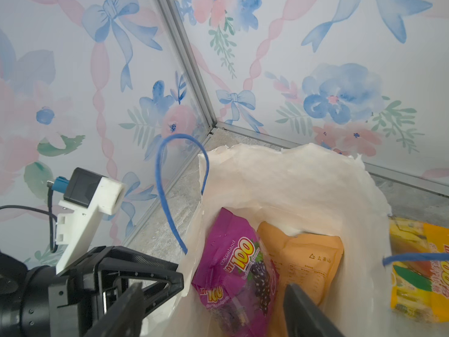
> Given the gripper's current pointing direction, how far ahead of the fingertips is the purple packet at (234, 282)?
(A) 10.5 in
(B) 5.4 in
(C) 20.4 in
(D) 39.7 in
(B) 5.4 in
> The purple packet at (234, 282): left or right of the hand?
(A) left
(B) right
(B) right
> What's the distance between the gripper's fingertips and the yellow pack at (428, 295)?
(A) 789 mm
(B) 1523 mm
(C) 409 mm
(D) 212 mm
(C) 409 mm
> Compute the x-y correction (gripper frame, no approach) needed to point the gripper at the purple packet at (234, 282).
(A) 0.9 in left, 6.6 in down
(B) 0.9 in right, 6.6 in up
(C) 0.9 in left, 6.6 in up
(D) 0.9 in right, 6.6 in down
(D) 0.9 in right, 6.6 in down
